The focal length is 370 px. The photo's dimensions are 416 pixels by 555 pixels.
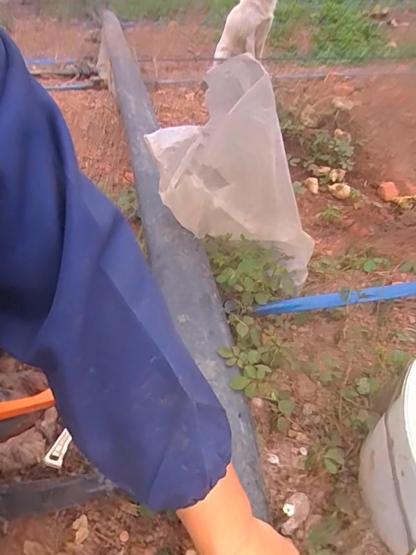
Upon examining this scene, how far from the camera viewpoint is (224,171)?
0.562 metres

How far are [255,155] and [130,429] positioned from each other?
0.397 m

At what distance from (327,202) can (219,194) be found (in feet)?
2.040

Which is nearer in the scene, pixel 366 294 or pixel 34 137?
pixel 34 137

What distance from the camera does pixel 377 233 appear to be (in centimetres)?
101.0

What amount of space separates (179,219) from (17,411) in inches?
14.91

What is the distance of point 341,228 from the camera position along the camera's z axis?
40.91 inches

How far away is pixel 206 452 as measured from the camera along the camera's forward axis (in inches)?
10.31

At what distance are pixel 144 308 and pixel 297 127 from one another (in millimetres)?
1061

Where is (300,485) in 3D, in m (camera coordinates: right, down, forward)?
(0.128, 0.287, 0.510)

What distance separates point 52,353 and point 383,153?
1218 millimetres

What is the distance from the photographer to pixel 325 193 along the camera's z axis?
1123 millimetres

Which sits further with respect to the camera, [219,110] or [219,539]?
[219,110]

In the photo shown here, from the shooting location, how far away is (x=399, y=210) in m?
1.066

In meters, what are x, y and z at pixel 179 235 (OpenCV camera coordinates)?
(-0.049, -0.073, 0.645)

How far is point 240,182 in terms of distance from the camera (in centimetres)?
56.3

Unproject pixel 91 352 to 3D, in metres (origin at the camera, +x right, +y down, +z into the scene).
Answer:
(-0.077, 0.050, 0.247)

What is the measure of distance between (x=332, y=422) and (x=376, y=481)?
4.52 inches

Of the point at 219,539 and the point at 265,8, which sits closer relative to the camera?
the point at 219,539

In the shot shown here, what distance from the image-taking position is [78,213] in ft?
0.735

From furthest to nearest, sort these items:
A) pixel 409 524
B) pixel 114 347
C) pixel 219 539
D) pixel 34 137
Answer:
pixel 409 524
pixel 219 539
pixel 114 347
pixel 34 137

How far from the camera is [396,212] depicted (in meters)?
1.068

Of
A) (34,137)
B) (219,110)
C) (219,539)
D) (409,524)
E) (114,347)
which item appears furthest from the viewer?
(219,110)
